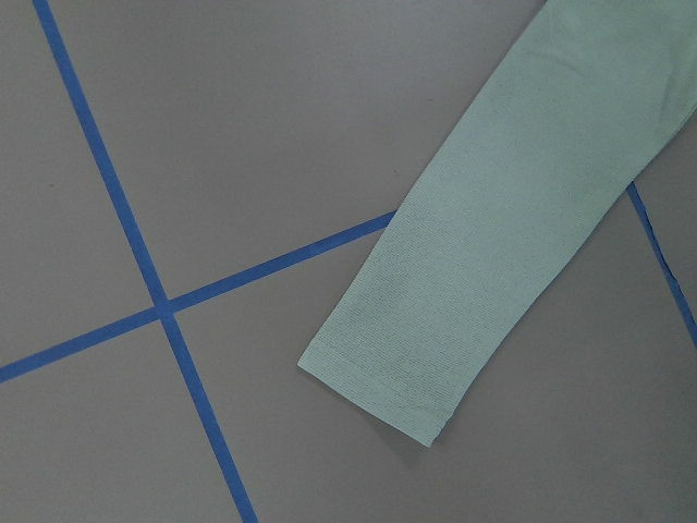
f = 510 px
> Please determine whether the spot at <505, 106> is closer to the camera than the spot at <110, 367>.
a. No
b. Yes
a.
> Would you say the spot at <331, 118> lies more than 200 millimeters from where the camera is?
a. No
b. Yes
b.
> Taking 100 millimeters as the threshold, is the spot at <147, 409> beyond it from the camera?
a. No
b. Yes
b.
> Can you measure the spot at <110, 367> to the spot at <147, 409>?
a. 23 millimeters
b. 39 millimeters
b.
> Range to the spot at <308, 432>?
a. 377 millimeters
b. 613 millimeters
a.
